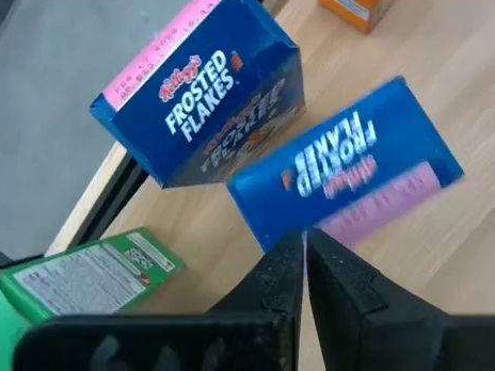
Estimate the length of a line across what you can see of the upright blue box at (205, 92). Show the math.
Actual size ~ 6.8 cm
Endpoints: (136, 159), (276, 25)
Size in pixels = sqrt((276 - 136)**2 + (159 - 25)**2) = 194 px
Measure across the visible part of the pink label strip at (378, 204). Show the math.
Actual size ~ 1.0 cm
Endpoints: (372, 193), (388, 221)
Size in pixels = sqrt((388 - 372)**2 + (221 - 193)**2) = 32 px
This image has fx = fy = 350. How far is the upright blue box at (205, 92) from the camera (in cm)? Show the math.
Distance = focal length * actual size / size in pixels = 350 * 6.8 / 194 = 12.3 cm
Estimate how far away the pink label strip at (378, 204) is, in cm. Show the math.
Distance = focal length * actual size / size in pixels = 350 * 1.0 / 32 = 10.9 cm
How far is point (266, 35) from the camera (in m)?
0.12
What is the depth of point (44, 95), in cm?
121.9
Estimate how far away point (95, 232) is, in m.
0.28
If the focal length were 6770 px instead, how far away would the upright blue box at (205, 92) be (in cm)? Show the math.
Distance = focal length * actual size / size in pixels = 6770 * 6.8 / 194 = 237.3 cm
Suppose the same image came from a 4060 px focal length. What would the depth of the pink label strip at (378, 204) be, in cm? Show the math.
Distance = focal length * actual size / size in pixels = 4060 * 1.0 / 32 = 126.9 cm
